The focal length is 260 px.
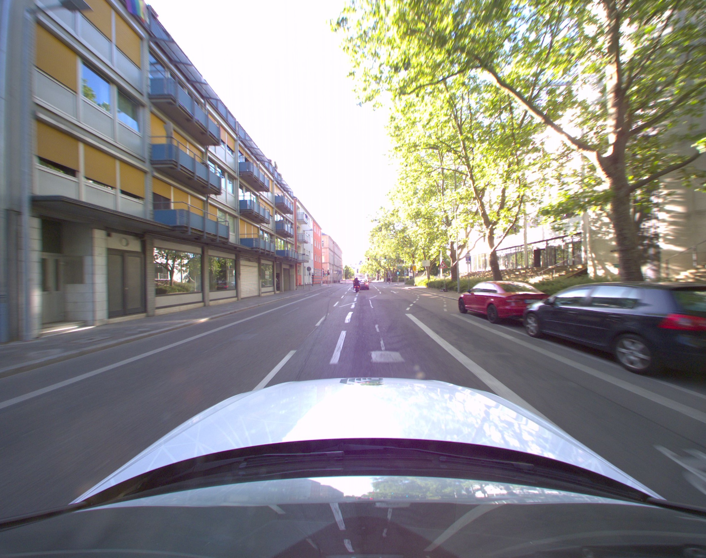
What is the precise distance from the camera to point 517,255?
36770mm

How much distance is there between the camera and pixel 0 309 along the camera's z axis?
6.49 meters

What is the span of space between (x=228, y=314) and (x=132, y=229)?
16.8ft

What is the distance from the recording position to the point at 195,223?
39.2 ft

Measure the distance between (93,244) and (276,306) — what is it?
28.5 ft

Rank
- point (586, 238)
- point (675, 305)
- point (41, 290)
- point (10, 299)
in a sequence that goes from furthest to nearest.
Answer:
point (586, 238) → point (41, 290) → point (10, 299) → point (675, 305)

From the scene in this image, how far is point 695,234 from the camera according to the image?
13399 millimetres

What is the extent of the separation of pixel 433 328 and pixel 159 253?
14.1 m

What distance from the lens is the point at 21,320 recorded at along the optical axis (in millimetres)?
6875

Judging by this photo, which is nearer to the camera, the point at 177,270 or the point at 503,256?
the point at 177,270

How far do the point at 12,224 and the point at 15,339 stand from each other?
113 inches

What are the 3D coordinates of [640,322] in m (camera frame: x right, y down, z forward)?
(4.45, 0.70, 4.16)

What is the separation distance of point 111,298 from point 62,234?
245 cm

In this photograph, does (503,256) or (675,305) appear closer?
(675,305)

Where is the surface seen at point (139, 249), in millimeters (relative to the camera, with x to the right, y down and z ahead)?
(-8885, -1129, 10756)

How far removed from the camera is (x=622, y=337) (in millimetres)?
4461

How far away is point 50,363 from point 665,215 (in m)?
25.2

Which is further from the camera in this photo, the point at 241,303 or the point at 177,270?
the point at 177,270

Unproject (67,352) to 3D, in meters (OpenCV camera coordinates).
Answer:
(-6.65, 1.69, 6.05)

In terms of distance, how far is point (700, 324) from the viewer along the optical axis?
3721 millimetres

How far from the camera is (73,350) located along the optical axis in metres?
6.26

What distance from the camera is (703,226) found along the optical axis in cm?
1322

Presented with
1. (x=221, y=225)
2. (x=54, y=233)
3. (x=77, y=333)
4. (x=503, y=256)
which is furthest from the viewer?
(x=503, y=256)
